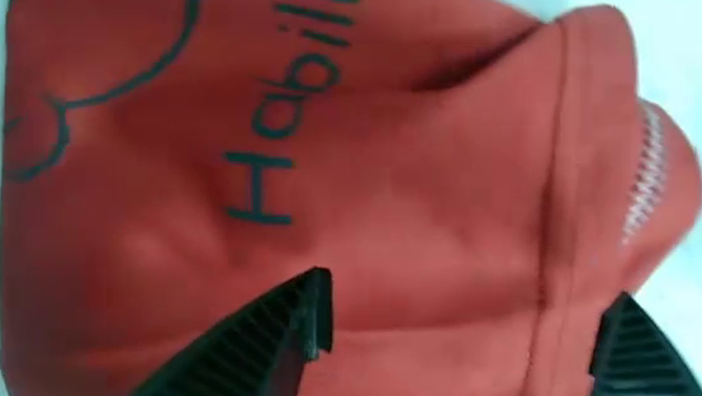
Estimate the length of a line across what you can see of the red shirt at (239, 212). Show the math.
Real size: about 18.4 cm
Opposite edges: (4, 168), (639, 287)
Apparent size = sqrt((639 - 4)^2 + (287 - 168)^2) = 646 px
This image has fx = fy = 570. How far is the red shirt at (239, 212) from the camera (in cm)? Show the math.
Depth = focal length * real size / apparent size = 570 * 18.4 / 646 = 16.2 cm
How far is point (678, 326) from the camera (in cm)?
17.6
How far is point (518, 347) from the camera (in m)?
0.167
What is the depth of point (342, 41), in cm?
15.5
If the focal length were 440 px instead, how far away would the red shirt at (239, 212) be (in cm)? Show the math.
Depth = focal length * real size / apparent size = 440 * 18.4 / 646 = 12.5 cm
